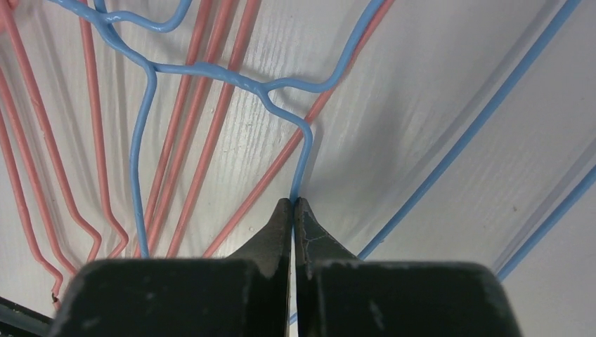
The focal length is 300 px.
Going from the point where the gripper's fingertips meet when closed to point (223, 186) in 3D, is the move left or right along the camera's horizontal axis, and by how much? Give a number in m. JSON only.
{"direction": "left", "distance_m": 0.038}

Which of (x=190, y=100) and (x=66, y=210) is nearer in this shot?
(x=190, y=100)

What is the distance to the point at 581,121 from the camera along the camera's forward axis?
0.387ft

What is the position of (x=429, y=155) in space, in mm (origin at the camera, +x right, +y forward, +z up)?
(59, 135, 6)

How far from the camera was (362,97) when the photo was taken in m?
0.13

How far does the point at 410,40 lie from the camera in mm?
120

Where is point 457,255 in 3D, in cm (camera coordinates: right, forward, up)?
(7.9, 14.9, -4.3)

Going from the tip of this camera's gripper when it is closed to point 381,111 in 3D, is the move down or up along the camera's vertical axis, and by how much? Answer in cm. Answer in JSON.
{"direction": "up", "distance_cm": 4.2}

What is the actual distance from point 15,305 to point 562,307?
14.70 inches

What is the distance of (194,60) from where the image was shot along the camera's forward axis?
14.2cm

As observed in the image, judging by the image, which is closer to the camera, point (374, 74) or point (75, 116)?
point (374, 74)

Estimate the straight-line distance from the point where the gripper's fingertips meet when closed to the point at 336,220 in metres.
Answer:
0.03

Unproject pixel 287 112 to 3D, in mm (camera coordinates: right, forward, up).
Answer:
(-4, 141, 26)

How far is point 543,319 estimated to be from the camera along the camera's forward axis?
5.94 inches

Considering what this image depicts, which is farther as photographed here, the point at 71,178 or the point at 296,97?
the point at 71,178

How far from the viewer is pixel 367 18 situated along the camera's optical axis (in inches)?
4.73

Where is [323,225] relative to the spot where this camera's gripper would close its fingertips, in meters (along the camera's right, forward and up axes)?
(0.016, 0.009, -0.012)

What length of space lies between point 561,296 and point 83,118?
0.858ft

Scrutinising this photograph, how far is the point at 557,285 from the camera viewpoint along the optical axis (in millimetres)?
143

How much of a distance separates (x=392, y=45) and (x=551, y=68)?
0.195 ft

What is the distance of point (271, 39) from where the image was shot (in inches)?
5.17

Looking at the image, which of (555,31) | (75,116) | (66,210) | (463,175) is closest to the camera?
(555,31)

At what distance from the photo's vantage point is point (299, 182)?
0.15m

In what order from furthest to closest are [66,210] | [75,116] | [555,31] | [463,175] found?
[66,210] > [75,116] > [463,175] > [555,31]

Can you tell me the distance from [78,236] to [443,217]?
22.3 centimetres

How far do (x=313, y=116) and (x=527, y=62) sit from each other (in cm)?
8.5

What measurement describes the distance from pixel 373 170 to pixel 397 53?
0.169 feet
